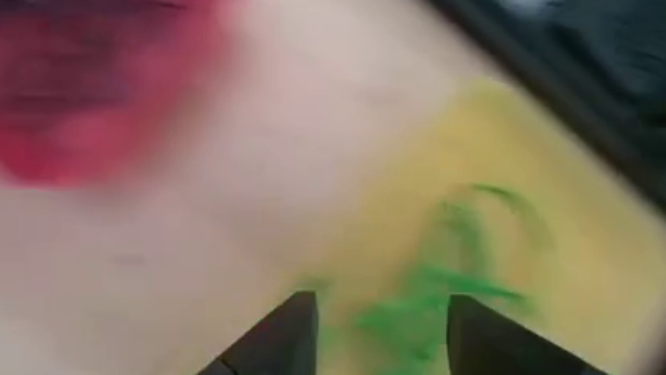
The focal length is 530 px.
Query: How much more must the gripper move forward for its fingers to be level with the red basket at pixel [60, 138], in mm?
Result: For the fingertips to be even with the red basket at pixel [60, 138], the arm must advance 148 millimeters.
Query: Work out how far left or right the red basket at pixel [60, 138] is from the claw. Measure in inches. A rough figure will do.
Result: The TCP must translate sideways to align with the red basket at pixel [60, 138], by 6 inches left.
